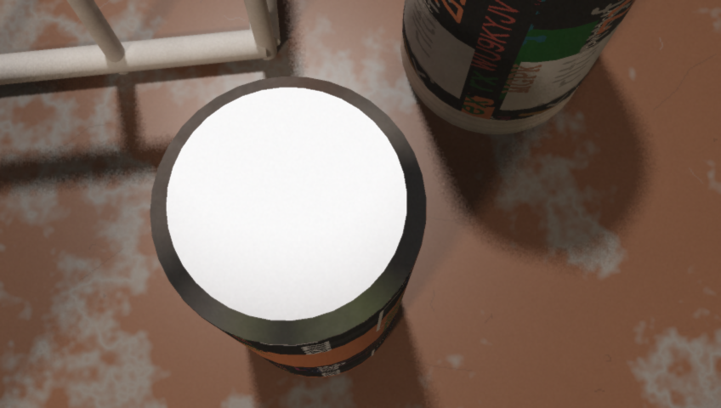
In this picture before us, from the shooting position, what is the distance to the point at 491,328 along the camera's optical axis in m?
0.29

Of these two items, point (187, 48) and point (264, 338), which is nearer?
point (264, 338)

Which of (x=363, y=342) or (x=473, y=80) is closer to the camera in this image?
(x=363, y=342)

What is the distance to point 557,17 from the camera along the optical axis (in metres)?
0.22

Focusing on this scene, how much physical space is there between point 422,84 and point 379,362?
95 millimetres

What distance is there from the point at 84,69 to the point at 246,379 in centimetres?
12.1

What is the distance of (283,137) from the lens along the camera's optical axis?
16.6cm

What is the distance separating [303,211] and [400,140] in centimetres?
2.4

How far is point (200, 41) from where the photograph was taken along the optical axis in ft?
0.99

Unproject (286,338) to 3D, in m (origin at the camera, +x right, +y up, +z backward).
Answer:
(-0.014, -0.025, -0.160)

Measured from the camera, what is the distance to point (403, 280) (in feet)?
0.54

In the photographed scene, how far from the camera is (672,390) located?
286 mm

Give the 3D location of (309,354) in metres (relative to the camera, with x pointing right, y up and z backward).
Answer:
(-0.011, -0.032, -0.187)

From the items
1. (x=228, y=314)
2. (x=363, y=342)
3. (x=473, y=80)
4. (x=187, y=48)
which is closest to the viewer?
(x=228, y=314)

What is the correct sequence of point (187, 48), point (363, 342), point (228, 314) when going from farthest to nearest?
point (187, 48)
point (363, 342)
point (228, 314)

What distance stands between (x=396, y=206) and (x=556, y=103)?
0.14 m

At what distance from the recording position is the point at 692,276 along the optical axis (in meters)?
0.29

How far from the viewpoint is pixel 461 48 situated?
251 millimetres

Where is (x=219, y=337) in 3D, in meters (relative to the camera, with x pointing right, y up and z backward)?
(-0.047, -0.045, -0.290)

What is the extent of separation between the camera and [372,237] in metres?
0.16

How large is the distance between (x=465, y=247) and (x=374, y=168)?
139 mm

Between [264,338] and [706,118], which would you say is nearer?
[264,338]

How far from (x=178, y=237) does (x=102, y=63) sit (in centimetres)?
16.1
